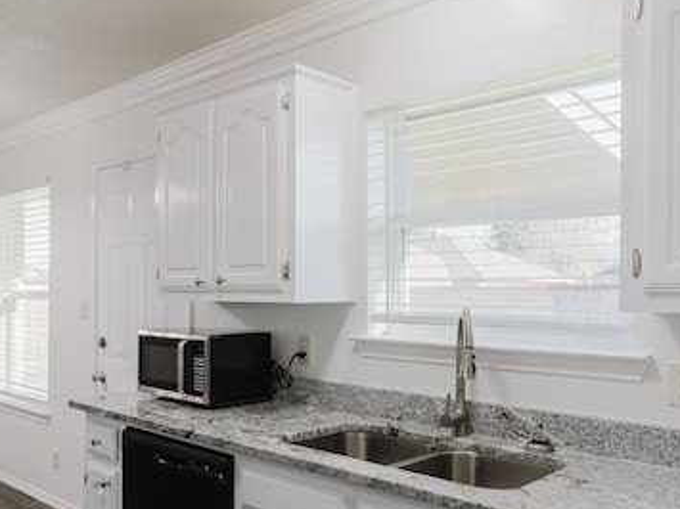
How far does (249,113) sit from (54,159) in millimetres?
2335

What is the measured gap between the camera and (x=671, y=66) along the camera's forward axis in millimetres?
1683

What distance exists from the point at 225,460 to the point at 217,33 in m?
1.89

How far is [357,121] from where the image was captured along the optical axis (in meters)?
2.68

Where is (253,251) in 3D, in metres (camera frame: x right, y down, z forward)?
(-0.33, -0.01, 2.54)

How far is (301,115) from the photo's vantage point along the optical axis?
248 cm

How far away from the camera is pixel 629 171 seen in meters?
1.75

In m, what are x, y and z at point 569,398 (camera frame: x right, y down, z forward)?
(0.68, 0.43, 2.11)

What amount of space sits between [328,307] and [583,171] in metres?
1.07

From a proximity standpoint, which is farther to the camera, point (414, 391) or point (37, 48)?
point (37, 48)

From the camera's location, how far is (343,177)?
2664 millimetres

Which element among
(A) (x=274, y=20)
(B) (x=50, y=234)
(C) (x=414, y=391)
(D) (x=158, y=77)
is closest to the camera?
(C) (x=414, y=391)

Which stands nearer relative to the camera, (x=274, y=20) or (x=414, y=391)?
(x=414, y=391)

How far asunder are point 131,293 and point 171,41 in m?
1.40

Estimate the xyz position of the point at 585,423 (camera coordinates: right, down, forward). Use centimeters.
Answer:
(71, 50, 206)

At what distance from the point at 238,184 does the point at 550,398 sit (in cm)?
133

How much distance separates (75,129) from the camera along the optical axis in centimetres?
420

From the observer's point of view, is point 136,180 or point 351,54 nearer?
point 351,54

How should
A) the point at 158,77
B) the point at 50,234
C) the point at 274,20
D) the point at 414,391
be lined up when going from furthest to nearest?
1. the point at 50,234
2. the point at 158,77
3. the point at 274,20
4. the point at 414,391

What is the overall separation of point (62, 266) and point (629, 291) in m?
3.52

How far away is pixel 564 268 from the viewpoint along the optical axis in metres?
2.20

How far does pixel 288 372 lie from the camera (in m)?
2.84

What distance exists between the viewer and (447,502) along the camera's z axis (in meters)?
1.58
